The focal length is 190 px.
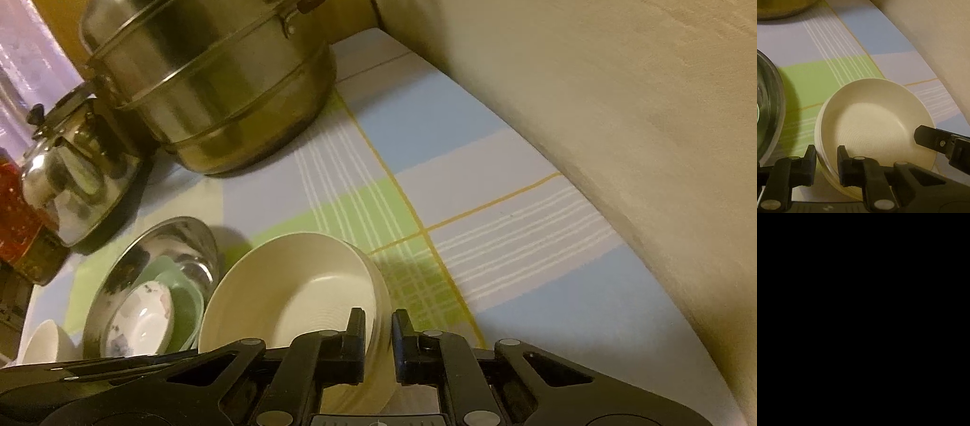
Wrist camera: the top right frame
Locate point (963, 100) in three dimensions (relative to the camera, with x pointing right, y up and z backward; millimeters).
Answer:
(190, 11, -328)

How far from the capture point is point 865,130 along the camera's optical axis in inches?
7.57

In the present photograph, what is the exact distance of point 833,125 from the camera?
0.570 feet

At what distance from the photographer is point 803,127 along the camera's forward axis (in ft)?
0.720

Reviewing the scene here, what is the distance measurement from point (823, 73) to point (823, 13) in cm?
15.7

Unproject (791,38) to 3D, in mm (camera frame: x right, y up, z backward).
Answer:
(-114, 110, -285)

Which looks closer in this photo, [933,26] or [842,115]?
[842,115]

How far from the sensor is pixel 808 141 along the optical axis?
0.698ft

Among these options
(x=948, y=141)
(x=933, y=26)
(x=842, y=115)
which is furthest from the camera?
(x=933, y=26)

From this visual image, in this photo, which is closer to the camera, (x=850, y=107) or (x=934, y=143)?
(x=934, y=143)

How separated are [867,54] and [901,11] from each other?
0.520 ft

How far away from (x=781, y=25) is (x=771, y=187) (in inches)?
12.07

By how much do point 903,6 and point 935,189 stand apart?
1.306 ft

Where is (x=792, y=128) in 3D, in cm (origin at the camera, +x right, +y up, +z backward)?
(-8.2, -2.6, -21.4)

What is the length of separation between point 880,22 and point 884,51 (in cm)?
9.3

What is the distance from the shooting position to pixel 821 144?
0.142m

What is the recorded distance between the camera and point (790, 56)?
0.875 feet

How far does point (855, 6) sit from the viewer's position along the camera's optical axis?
1.302 ft

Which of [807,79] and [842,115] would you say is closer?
[842,115]

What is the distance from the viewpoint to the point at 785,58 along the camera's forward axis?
0.859 ft

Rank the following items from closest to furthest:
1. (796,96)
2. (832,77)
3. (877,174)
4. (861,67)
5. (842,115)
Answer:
(877,174), (842,115), (796,96), (832,77), (861,67)

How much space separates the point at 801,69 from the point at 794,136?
0.333 ft

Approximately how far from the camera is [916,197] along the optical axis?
0.066 meters
